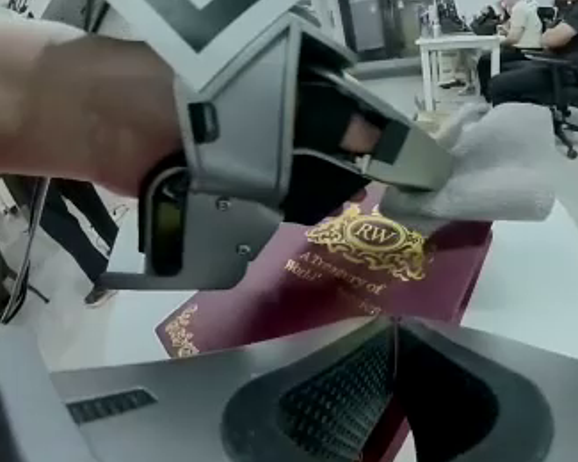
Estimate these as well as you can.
Question: Does the book at (340, 265) lie farther from the camera than the cloth at (502, 175)? Return a boolean.
Answer: true

Question: Which one is deeper in the image, the spot at pixel (329, 20) or the spot at pixel (468, 265)?
Answer: spot at pixel (329, 20)

Question: is the spot at pixel (281, 258) closer than 13 centimetres to the camera
Return a boolean.
Answer: false

Question: Verify: the spot at pixel (180, 302) has smaller depth from the camera than the spot at pixel (465, 93). Return a boolean.
Answer: true

Question: Does the spot at pixel (239, 20) or the spot at pixel (274, 333) sit farther from the camera?
Answer: spot at pixel (274, 333)

Question: What's the distance between the cloth at (502, 175) and the spot at pixel (465, 93)? Answer in cm.
Answer: 335.1

